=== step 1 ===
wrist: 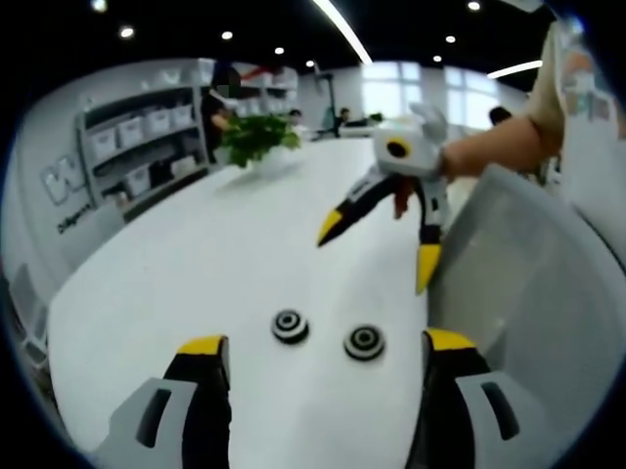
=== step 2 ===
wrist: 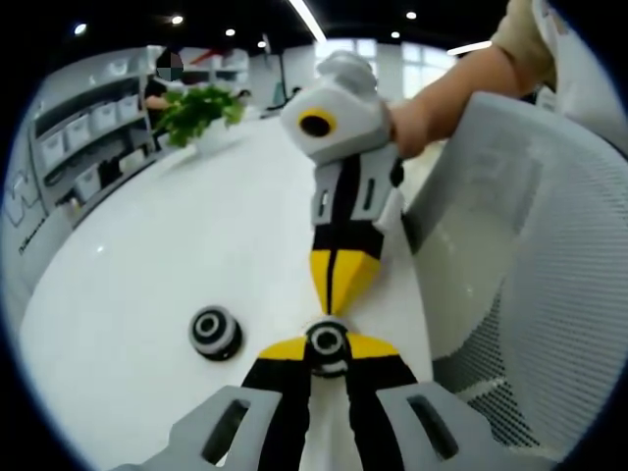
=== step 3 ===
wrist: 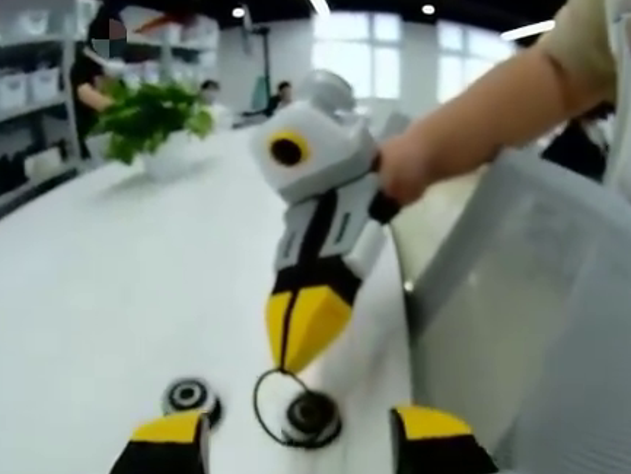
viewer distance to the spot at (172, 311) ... 0.30 meters
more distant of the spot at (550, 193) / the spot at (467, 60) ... The spot at (467, 60)
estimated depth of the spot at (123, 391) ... 0.20 meters
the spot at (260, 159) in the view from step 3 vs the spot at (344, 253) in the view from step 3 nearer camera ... The spot at (344, 253) in the view from step 3
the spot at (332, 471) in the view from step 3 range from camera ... 0.16 meters
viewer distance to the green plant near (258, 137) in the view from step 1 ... 0.71 meters
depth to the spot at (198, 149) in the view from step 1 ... 2.35 meters
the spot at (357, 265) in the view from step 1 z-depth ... 0.32 meters
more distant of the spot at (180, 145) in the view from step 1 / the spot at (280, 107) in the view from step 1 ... The spot at (280, 107) in the view from step 1
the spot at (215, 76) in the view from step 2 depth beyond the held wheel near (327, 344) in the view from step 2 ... 2.04 meters
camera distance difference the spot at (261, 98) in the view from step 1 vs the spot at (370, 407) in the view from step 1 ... 2.62 meters
